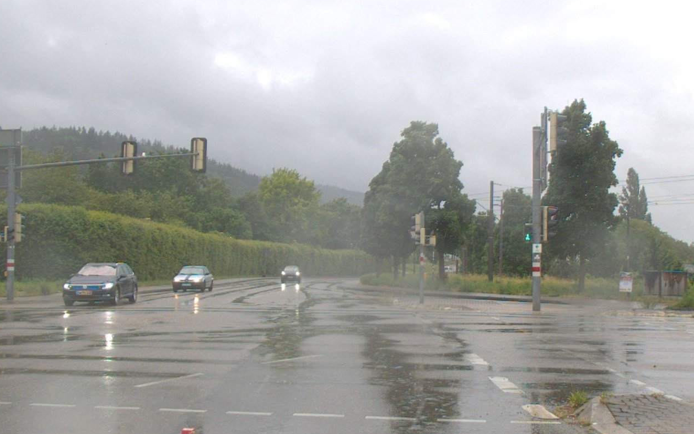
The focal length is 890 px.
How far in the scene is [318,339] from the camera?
17.0 m

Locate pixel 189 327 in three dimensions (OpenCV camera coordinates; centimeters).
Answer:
(-360, 241, 2037)

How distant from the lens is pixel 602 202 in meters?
43.9

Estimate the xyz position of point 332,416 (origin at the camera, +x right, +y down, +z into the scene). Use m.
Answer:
(-0.15, 1.88, 8.74)

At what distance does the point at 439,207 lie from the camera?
53.9 meters

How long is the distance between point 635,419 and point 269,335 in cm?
1080

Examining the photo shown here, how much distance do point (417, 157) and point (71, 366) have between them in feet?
133

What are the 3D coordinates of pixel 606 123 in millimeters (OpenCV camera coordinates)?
(12764, -4366, 43809)

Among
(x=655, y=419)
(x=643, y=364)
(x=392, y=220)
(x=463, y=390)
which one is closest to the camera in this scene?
(x=655, y=419)

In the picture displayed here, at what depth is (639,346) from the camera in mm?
16639

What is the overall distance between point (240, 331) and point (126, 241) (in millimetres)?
36427

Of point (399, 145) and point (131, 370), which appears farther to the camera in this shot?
point (399, 145)

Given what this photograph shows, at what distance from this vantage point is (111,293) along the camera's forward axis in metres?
31.4

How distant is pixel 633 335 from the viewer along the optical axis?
1935 cm

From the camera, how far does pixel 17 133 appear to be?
124 feet

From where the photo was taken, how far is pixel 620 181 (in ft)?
147

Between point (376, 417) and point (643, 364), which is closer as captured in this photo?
point (376, 417)

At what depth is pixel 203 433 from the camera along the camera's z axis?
775 centimetres

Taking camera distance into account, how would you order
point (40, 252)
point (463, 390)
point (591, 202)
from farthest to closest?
point (40, 252), point (591, 202), point (463, 390)

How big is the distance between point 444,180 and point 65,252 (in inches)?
841

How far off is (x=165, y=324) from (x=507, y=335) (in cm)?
804

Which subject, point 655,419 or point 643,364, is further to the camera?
point 643,364

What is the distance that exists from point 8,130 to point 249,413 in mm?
32169
